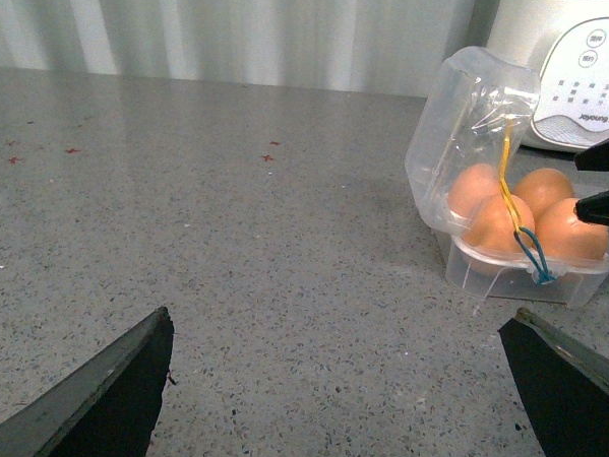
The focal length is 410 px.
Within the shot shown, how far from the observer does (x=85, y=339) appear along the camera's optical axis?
214 mm

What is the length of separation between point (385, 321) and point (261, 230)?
125 mm

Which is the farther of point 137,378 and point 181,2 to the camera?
point 181,2

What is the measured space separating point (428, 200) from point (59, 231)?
0.866ft

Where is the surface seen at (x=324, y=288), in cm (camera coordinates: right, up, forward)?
(1.3, -3.9, 26.0)

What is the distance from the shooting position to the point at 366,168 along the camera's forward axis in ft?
1.423

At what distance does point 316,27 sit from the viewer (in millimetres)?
685

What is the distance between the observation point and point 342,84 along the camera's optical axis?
28.67 inches

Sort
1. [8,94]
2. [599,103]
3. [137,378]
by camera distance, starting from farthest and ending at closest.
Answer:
1. [8,94]
2. [599,103]
3. [137,378]

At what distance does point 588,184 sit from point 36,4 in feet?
2.867

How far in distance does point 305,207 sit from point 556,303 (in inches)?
7.76

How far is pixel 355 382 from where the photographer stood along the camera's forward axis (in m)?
0.200

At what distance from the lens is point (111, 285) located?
0.823ft

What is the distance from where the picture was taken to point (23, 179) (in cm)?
36.9

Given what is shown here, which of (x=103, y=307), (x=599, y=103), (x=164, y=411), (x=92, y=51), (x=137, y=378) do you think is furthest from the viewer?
(x=92, y=51)

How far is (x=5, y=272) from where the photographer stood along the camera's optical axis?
0.840 ft

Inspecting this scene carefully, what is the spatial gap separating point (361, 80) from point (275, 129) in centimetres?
27.3

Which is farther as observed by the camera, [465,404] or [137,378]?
[465,404]

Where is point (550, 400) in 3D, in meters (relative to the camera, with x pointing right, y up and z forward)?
(0.052, -0.036, 0.084)

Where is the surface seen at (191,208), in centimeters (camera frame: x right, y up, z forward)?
(-9.4, 1.6, 33.9)

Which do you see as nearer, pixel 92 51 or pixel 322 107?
pixel 322 107

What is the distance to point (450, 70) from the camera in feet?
0.758

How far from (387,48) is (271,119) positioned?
27.5 cm
